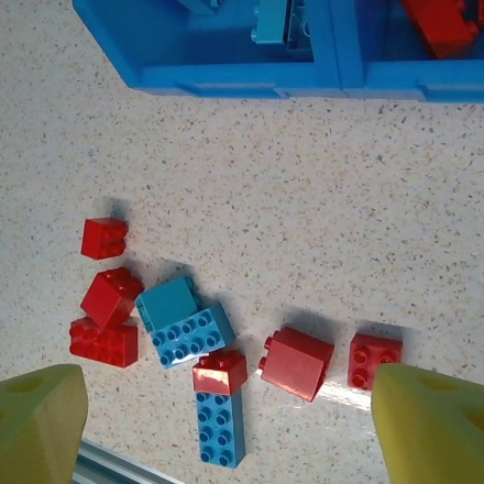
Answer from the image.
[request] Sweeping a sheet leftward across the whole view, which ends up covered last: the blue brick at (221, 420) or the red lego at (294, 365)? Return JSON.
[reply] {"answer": "the blue brick"}
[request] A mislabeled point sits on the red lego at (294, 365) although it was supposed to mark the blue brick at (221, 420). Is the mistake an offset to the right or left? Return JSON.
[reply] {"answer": "right"}
